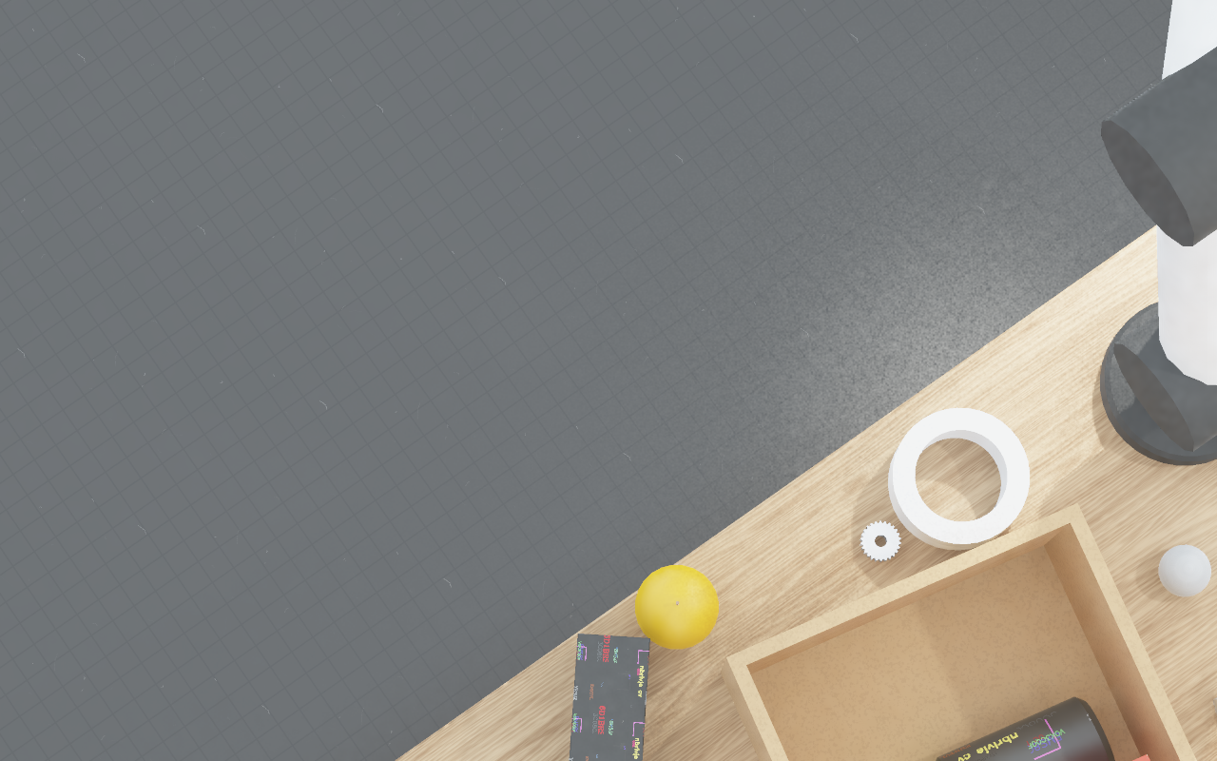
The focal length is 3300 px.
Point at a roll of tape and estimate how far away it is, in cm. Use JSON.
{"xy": [993, 443], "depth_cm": 271.3}
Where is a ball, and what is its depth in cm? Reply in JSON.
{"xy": [1185, 571], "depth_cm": 269.8}
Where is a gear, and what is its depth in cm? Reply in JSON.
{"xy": [883, 533], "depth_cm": 273.6}
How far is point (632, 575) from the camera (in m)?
3.434
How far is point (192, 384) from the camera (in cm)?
346.8
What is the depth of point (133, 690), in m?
3.419
